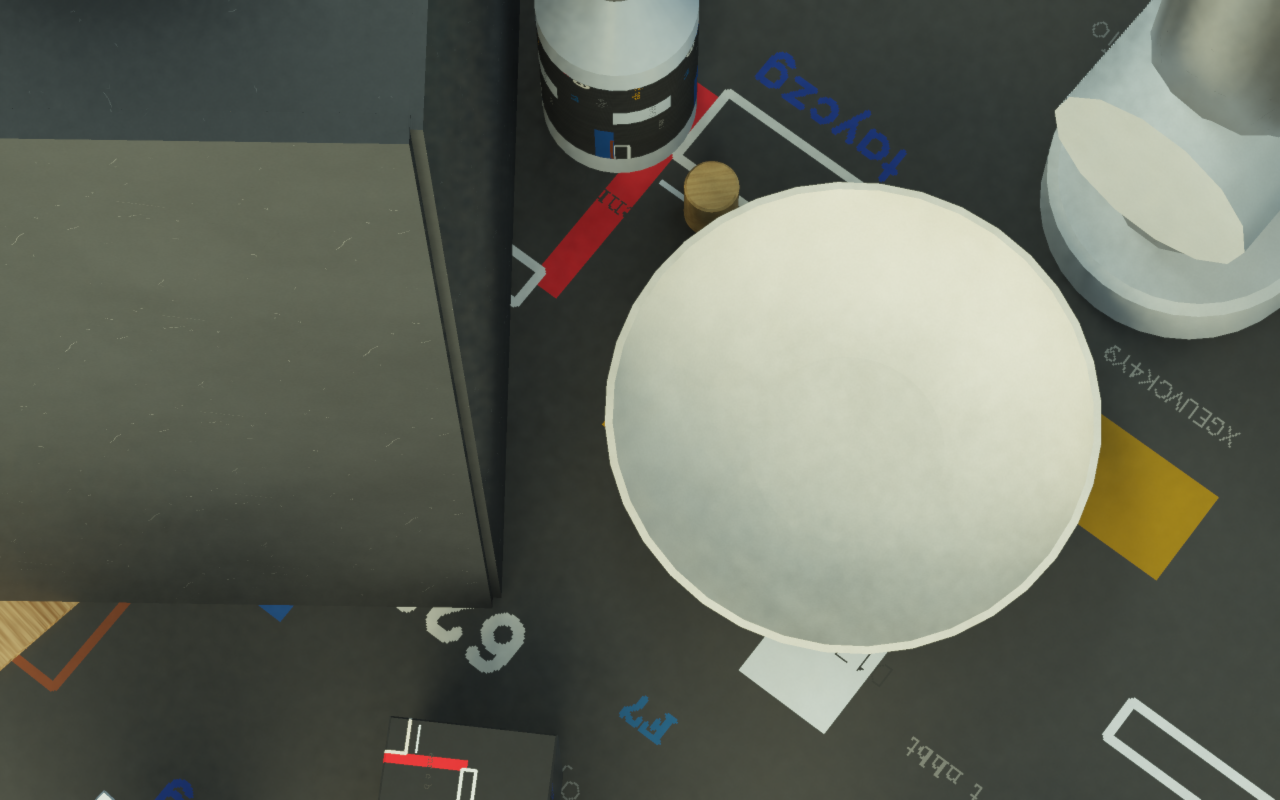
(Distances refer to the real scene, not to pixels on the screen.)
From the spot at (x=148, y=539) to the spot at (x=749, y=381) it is 0.3 m.
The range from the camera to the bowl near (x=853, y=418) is 1.4 m.
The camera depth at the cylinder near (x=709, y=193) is 1.4 m.
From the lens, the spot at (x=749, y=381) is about 1.4 m away.
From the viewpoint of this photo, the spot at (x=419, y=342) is 1.1 m away.
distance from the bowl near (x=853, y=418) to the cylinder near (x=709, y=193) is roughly 0.1 m
